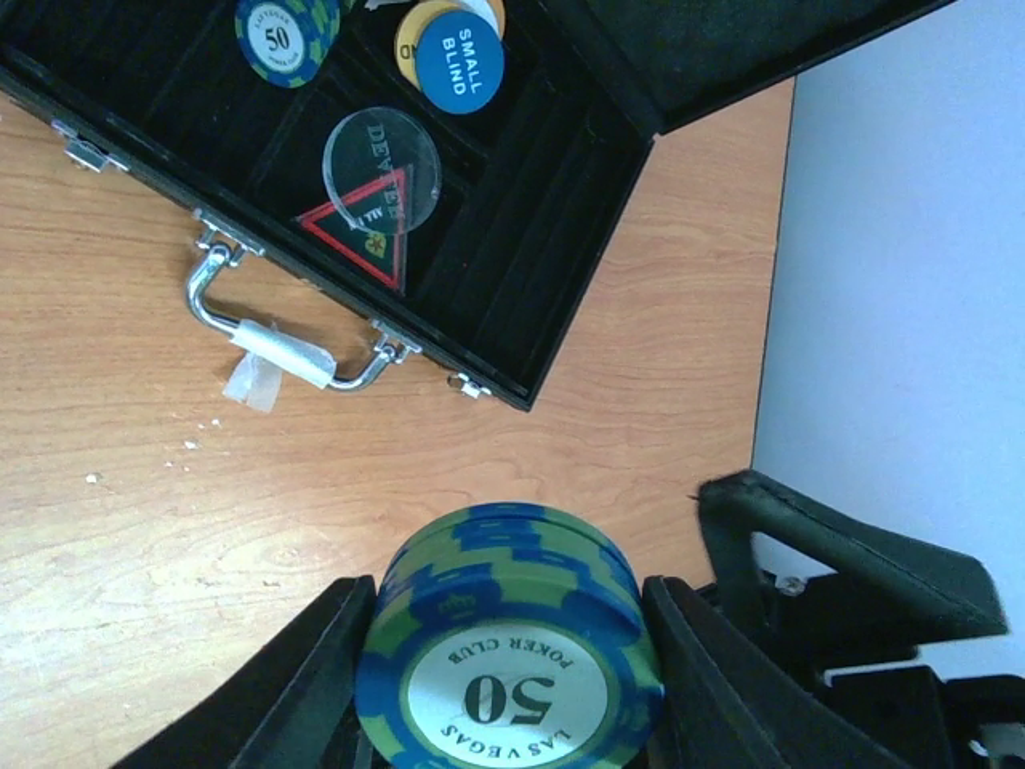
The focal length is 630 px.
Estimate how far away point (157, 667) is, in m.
0.302
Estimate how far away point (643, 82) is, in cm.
38.9
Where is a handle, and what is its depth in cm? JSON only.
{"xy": [290, 353], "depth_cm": 30.4}
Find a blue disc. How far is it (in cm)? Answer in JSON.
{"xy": [460, 56], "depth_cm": 32.2}
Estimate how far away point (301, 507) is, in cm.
33.6
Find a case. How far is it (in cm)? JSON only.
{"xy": [151, 92], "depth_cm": 25.3}
